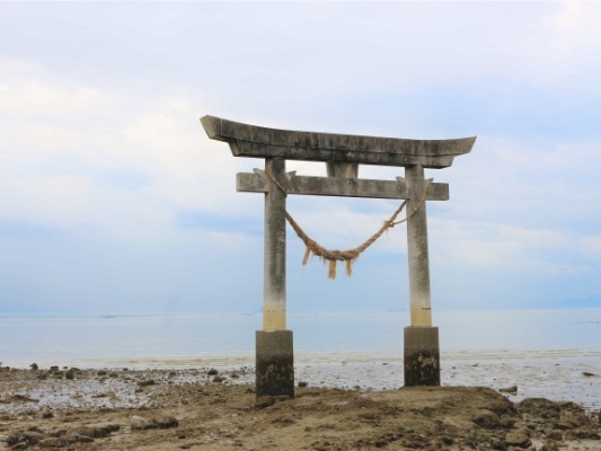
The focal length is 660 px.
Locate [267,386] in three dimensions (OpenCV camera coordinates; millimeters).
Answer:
(-572, 2806, 11455)

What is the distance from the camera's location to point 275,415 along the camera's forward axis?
1000 centimetres

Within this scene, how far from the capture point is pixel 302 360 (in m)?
29.4

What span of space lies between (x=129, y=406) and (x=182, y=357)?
760 inches

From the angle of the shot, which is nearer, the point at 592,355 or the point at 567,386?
the point at 567,386

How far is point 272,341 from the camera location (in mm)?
11448

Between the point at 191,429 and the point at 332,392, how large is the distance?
128 inches

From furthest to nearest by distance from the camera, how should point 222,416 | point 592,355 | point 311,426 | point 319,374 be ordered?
1. point 592,355
2. point 319,374
3. point 222,416
4. point 311,426

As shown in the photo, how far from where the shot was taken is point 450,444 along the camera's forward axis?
8.52 m

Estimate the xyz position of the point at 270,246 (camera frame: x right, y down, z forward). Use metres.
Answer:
(-0.54, 0.37, 11.64)

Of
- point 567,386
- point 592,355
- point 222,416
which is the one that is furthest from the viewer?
point 592,355

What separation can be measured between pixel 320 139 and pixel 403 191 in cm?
205

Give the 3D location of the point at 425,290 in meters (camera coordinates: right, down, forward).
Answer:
(2.48, 1.28, 13.03)

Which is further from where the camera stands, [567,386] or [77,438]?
[567,386]

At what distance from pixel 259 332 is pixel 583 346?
1322 inches

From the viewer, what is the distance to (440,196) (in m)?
13.5

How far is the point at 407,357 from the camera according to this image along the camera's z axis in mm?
12860

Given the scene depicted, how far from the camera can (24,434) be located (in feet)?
30.1

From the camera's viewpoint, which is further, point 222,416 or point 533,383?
point 533,383

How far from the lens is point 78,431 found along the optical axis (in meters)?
9.46

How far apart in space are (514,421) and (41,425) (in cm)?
752

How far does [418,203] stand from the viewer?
1312 centimetres

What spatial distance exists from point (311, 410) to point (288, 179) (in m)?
4.20
